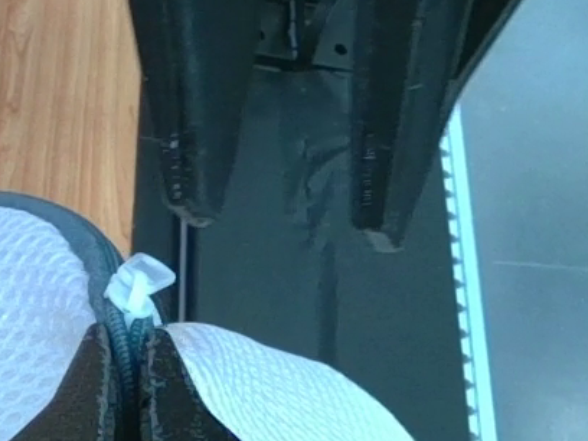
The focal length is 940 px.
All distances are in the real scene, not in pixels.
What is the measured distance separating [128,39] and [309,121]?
8.9cm

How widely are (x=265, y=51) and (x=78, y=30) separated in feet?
0.28

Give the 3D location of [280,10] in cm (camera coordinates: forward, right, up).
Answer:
(43.8, -0.8, 9.6)

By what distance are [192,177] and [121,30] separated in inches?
11.28

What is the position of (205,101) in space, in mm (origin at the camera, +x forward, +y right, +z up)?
(143, -14, 18)

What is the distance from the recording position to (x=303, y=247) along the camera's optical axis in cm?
40.1

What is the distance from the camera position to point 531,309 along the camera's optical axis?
0.43 meters

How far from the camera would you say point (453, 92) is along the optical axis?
152mm

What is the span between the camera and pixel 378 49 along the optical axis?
0.424ft

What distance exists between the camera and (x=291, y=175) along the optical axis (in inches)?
16.29

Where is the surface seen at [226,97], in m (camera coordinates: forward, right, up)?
(0.152, -0.011, 0.020)

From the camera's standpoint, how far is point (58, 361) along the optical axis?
0.15m

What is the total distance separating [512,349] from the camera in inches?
16.54

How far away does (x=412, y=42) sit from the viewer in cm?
12.8

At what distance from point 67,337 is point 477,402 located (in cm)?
27.6

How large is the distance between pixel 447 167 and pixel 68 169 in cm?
17.5

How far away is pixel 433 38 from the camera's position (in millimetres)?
135
